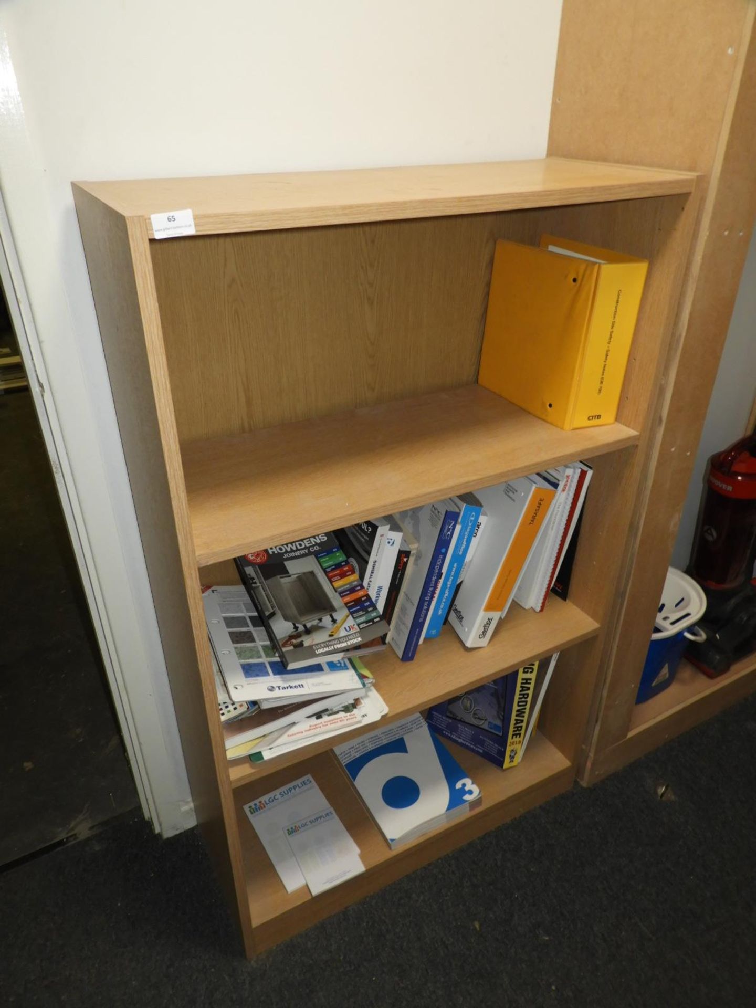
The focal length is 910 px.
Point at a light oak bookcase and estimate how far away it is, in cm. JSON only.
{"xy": [358, 430], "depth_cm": 138.6}
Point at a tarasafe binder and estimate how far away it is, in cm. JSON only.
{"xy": [560, 329], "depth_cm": 135.3}
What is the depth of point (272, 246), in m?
1.25
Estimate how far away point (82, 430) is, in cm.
130.5
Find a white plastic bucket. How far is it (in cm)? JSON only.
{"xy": [671, 633], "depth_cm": 177.6}
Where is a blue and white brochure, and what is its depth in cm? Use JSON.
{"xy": [407, 779], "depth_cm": 167.7}
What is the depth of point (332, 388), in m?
1.40
